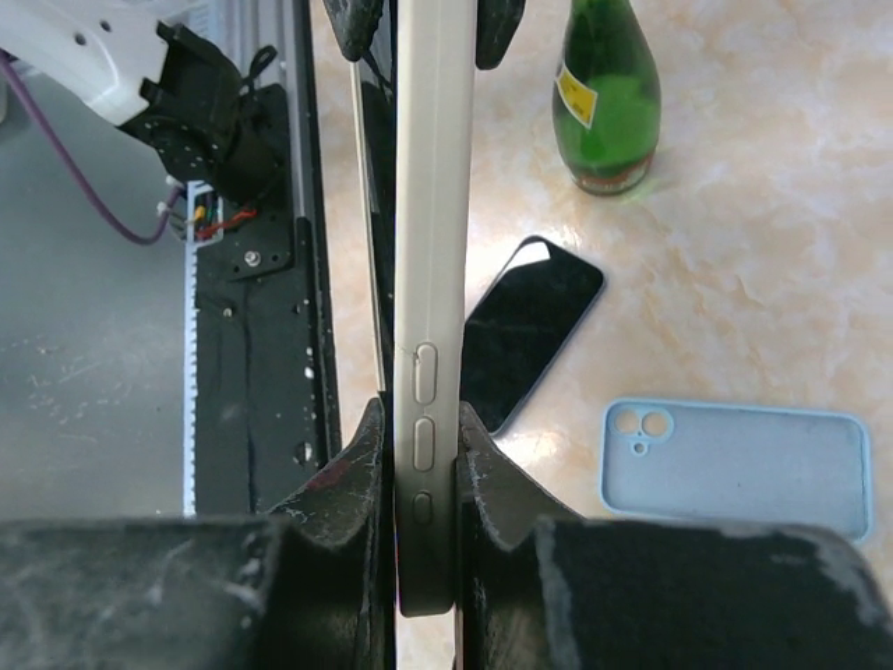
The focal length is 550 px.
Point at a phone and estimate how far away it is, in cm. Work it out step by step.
Position in the image: (544, 292)
Opposite edges: (479, 304), (554, 357)
Size in the image = sqrt((554 - 479)^2 + (357 - 304)^2) = 92 px
Actual size: about 6.9 cm
Distance from the camera = focal length * actual size / size in the image = 550 * 6.9 / 92 = 41.2 cm
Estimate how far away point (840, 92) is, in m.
0.377
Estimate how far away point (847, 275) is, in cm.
34.8
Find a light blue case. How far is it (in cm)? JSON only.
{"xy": [723, 461], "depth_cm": 34.2}
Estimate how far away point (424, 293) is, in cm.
9.3
